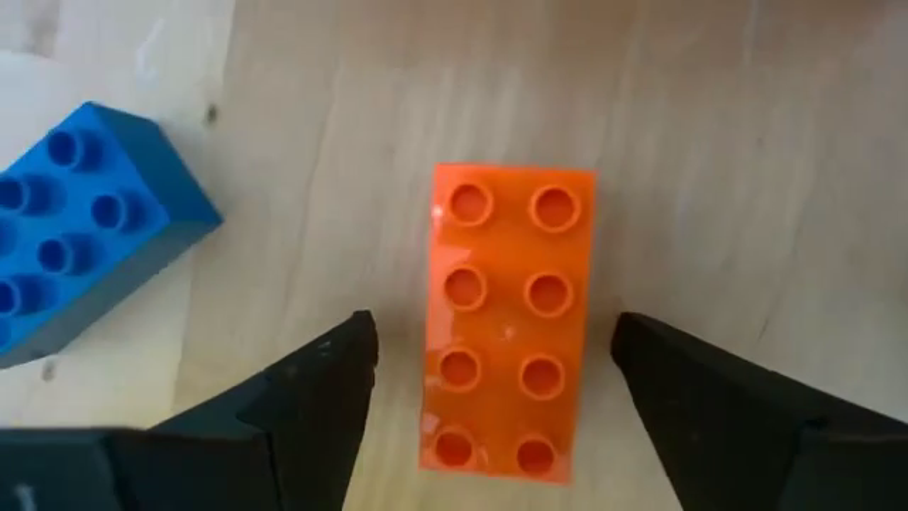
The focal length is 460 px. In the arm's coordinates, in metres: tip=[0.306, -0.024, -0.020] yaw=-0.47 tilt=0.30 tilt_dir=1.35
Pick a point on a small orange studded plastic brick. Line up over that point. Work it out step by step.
Small orange studded plastic brick: at (507, 315)
Spot straight below the gripper: (500, 340)
Offset right in the picture ≈ 0.001 m
Offset up in the picture ≈ 0.011 m
Picture right, in the arm's axes = (cos(yaw), sin(yaw)) = (cos(-0.47), sin(-0.47)) = (0.892, -0.453)
Picture up, in the arm's axes = (-sin(yaw), cos(yaw)) = (0.453, 0.892)
Move = offset right · picture right + offset up · picture up = 0.001 · (0.892, -0.453) + 0.011 · (0.453, 0.892) = (0.006, 0.009) m
Target = tip + move = (0.306, -0.024) + (0.006, 0.009) = (0.312, -0.015) m
Length of the move = √(0.006² + 0.009²) = 0.011 m
Lined up before the move (within 0.02 m)? 0.011 < 0.02, so yes
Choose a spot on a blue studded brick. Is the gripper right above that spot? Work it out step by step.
Blue studded brick: at (78, 220)
Spot straight below the gripper: (500, 340)
Offset right in the picture ≈ -0.085 m
Offset up in the picture ≈ 0.028 m
Picture right, in the arm's axes = (cos(yaw), sin(yaw)) = (cos(-0.47), sin(-0.47)) = (0.892, -0.453)
Picture up, in the arm's axes = (-sin(yaw), cos(yaw)) = (0.453, 0.892)
Move = offset right · picture right + offset up · picture up = -0.085 · (0.892, -0.453) + 0.028 · (0.453, 0.892) = (-0.063, 0.063) m
Target = tip + move = (0.306, -0.024) + (-0.063, 0.063) = (0.243, 0.039) m
Length of the move = √((-0.063)² + 0.063²) = 0.089 m
Lined up (within 0.02 m)? 0.089 ≥ 0.02, so no
